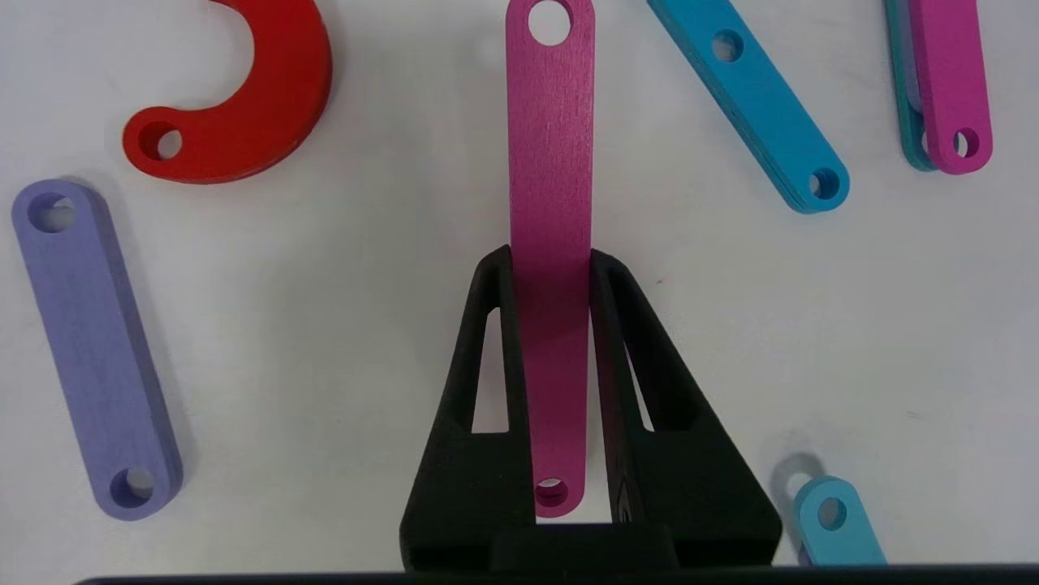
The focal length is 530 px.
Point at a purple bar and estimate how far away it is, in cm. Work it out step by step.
Location: (93, 348)
Endpoints: (50, 179), (149, 515)
Apparent size = sqrt((149 - 50)^2 + (515 - 179)^2) = 350 px
Real size: about 8.8 cm
Depth = focal length * real size / apparent size = 530 * 8.8 / 350 = 13.3 cm
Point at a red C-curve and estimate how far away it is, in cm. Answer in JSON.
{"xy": [244, 105], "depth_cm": 13.4}
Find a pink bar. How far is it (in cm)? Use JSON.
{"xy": [549, 122], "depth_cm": 11.1}
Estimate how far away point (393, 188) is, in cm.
14.7
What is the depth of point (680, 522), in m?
0.068
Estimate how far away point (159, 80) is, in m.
0.140
